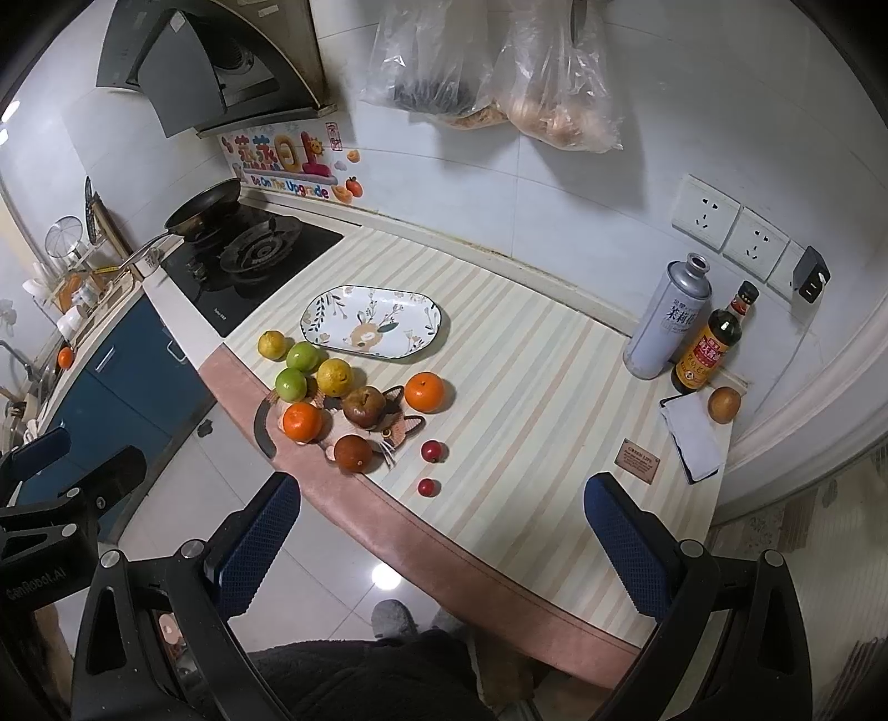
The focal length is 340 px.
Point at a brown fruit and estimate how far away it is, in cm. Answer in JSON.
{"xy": [365, 404], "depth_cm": 49.4}
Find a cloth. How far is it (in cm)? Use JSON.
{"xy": [686, 416], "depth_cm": 48.0}
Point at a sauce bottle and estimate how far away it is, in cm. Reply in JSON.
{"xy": [722, 331], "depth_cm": 39.1}
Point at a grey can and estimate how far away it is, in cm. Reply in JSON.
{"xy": [682, 291], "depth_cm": 38.0}
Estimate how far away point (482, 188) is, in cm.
56.7
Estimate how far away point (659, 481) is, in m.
0.445
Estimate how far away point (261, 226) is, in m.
0.828
